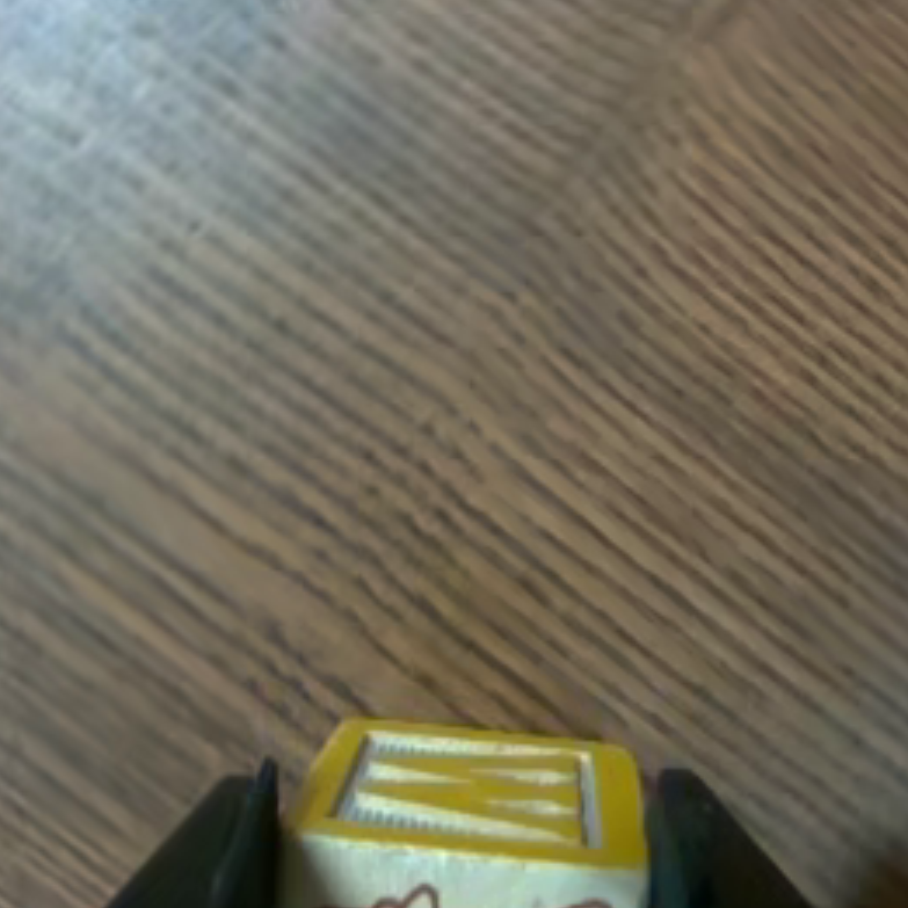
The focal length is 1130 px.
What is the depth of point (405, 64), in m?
0.11
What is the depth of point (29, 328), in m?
0.12
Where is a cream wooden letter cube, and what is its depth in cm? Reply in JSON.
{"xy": [464, 847], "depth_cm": 8.2}
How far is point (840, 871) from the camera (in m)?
0.12
